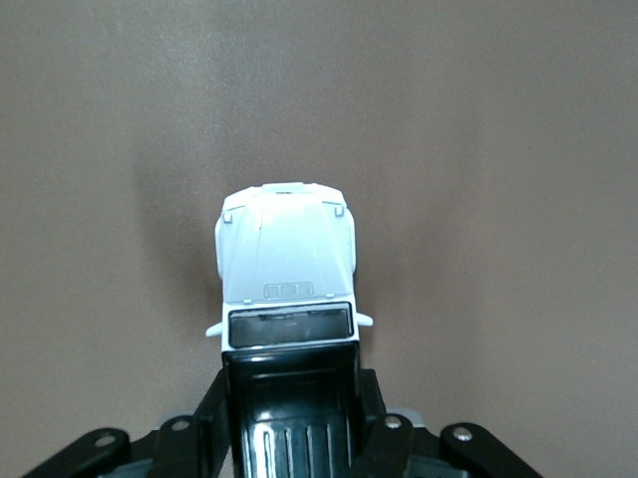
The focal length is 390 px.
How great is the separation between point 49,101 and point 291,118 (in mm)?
94

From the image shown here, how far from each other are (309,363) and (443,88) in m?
0.126

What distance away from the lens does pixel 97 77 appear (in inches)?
5.90

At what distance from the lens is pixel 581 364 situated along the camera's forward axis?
7.32 inches

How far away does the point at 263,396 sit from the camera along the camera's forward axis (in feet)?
0.411

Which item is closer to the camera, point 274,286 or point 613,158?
point 274,286

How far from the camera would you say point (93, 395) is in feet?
0.536

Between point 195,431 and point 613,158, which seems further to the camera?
point 613,158

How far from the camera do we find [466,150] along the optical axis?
0.168 metres

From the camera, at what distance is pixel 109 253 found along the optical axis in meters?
0.158

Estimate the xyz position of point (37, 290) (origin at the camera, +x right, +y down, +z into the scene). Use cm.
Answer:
(-11.6, 1.9, 15.6)

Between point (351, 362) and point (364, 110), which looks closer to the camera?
point (351, 362)

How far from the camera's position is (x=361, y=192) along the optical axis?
16.6 cm

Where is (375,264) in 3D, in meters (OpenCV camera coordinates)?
(0.023, 0.009, 0.170)

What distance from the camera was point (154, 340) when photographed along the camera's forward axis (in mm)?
163

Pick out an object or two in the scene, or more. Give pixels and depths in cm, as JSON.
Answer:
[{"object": "small white jeep toy", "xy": [287, 261], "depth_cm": 13.5}]

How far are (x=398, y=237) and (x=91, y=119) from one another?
0.440ft

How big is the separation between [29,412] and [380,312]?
0.155m
